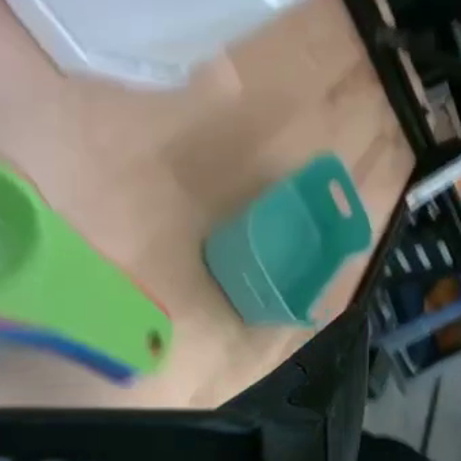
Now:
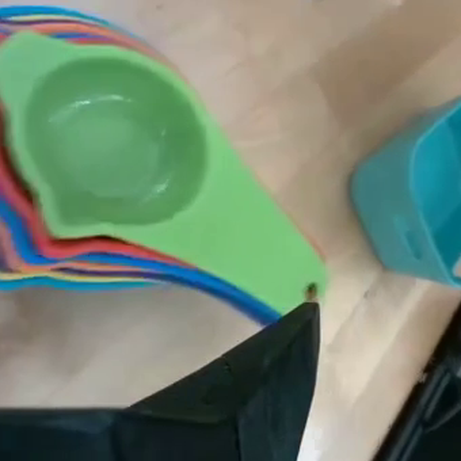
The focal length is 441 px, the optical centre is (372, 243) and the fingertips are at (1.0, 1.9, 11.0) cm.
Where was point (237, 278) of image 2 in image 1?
[78, 333]
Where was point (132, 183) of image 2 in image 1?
out of view
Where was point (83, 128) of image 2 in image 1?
out of view
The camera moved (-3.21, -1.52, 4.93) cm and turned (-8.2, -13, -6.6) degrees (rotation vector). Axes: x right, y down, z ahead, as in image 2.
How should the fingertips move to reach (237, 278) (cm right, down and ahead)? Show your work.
In image 1: (78, 333)
Lens distortion: small
Corrected for the turn = (78, 333) rotated by (8.2, 13, 6.6) degrees = (204, 238)
Shift in y = 238 - 278 = -40 px
Pixels from centre = 238 - 243 = -5 px
Depth = (focal length · move down - pixels from centre · move ahead) / shift = (441 · (-1.52) - (-5) · 4.93) / (-40) = (-670.32 - (-24.65)) / (-40) = -645.67 / (-40) = 16.1 cm
Right of the camera = (x - centre x) · depth / focal length = (237 - 372) · 16.1 / 441 = -4.9 cm
Down from the camera = (y - centre y) · depth / focal length = (278 - 243) · 16.1 / 441 = 1.3 cm
Offset = (right, down, depth) - fingertips = (-4.9, 1.3, 16.1) - (1.0, 1.9, 11.0) = (-5.9, -0.6, 5.1) cm
Is that point where the fingertips would close? no
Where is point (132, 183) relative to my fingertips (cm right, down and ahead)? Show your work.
In image 1: out of view, so can't triangulate
Depth by eye ≈ 13.9 cm
Right of the camera = (x - centre x) · depth / focal length = (132 - 372) · 13.9 / 441 = -7.6 cm
Down from the camera = (y - centre y) · depth / focal length = (183 - 243) · 13.9 / 441 = -1.9 cm
Offset = (right, down, depth) - fingertips = (-7.6, -1.9, 13.9) - (1.0, 1.9, 11.0) = (-8.6, -3.8, 2.9) cm
Is that point where the fingertips would close? no
